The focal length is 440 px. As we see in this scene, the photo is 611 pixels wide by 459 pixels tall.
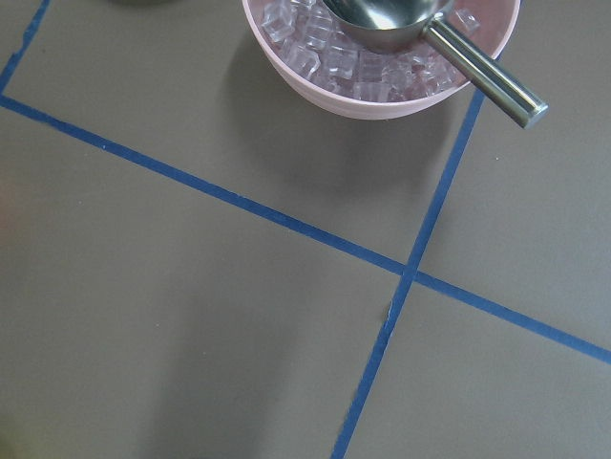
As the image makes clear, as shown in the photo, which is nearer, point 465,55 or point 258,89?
point 465,55

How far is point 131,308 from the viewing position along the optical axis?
0.37m

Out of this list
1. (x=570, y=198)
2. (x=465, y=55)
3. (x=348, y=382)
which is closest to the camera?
(x=465, y=55)

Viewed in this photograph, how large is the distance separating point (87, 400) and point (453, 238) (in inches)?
13.18

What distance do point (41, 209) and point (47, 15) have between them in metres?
0.18

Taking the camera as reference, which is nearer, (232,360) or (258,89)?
(232,360)

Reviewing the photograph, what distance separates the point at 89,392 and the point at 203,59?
0.30 metres

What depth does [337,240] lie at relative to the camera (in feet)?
1.25

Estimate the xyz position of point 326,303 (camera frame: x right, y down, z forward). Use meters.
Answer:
(0.016, 0.064, 0.374)

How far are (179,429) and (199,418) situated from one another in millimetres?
18

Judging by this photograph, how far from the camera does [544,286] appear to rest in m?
0.38

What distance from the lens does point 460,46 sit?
0.29m

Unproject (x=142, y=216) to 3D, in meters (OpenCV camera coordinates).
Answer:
(-0.142, -0.010, 0.382)

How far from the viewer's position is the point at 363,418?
0.36 m

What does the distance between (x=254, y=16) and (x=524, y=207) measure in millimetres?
276

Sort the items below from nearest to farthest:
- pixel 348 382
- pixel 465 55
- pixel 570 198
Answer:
pixel 465 55 < pixel 348 382 < pixel 570 198

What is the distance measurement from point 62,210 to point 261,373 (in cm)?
22.1

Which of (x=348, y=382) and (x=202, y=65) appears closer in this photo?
(x=348, y=382)

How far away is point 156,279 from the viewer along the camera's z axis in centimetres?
37.5

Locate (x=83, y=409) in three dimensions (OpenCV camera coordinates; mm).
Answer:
(-182, 148, 359)

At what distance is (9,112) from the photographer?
15.51 inches

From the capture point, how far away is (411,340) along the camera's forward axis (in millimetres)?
371

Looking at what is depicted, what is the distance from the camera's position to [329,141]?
394 millimetres
